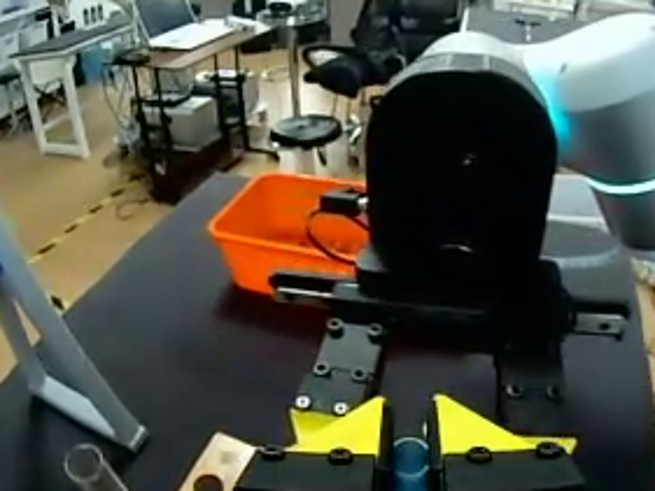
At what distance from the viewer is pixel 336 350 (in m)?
0.173

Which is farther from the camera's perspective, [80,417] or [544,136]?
[80,417]

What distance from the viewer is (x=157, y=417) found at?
0.455m

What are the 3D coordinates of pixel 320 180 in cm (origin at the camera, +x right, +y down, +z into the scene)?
(-1.0, -8.3, 63.5)

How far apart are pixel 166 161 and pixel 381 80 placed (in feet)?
3.768

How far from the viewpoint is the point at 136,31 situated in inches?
97.86

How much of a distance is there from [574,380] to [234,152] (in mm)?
2504

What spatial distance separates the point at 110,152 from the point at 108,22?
0.983 m

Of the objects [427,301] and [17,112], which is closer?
[427,301]

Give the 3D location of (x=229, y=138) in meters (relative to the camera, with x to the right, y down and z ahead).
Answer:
(-0.568, -0.600, 2.747)

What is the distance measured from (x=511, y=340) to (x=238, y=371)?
1.267 feet

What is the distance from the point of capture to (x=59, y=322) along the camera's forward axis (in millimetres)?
361

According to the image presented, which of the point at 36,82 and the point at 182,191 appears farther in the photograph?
the point at 36,82

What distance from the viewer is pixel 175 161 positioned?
2518 mm

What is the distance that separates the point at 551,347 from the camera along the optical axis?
0.159 m

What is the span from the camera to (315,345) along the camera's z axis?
0.527 metres

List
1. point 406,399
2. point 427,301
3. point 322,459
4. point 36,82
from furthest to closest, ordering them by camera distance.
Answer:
1. point 36,82
2. point 406,399
3. point 427,301
4. point 322,459

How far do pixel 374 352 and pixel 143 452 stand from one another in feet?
1.153

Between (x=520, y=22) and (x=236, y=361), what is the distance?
231.5 cm

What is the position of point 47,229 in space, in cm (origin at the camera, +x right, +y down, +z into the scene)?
(-145.4, -6.2, 226.7)

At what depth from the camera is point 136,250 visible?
0.691 metres

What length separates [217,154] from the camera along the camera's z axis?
2670mm

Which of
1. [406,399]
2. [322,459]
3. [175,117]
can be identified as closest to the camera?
[322,459]
